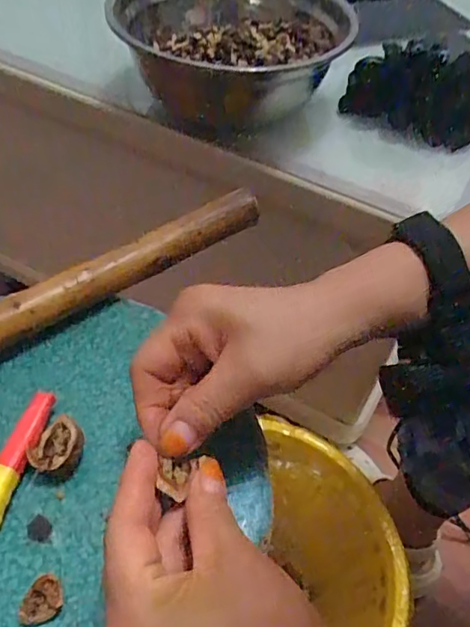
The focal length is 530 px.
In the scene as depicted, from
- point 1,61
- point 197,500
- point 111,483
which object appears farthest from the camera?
point 1,61

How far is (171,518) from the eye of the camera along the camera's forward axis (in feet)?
0.786

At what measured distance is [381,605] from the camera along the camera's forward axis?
1.464 feet

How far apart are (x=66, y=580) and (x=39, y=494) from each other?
5.1 centimetres

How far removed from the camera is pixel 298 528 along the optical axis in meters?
0.510

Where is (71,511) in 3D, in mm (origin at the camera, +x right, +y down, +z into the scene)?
(-89, 108, 277)

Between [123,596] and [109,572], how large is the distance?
1.3cm

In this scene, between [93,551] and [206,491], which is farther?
[93,551]

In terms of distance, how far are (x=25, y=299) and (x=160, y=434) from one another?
5.87 inches

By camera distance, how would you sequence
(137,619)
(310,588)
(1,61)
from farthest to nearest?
(1,61) → (310,588) → (137,619)

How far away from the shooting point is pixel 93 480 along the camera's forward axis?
28.9 centimetres

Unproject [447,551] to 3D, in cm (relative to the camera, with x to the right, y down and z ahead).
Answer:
(30.3, 34.1, 72.0)

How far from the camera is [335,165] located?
49.2 centimetres

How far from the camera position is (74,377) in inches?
13.18

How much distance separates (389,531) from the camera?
17.92 inches

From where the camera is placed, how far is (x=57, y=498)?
0.281 meters

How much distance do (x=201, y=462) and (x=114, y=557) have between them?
0.216 feet

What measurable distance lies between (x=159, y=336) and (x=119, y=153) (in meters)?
0.417

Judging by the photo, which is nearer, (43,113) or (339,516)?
(339,516)

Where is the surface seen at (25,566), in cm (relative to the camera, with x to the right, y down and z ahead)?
(-10.7, 13.0, 25.8)

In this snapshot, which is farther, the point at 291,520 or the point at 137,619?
the point at 291,520

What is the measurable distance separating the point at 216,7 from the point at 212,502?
19.81 inches

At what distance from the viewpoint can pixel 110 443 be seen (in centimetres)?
30.5
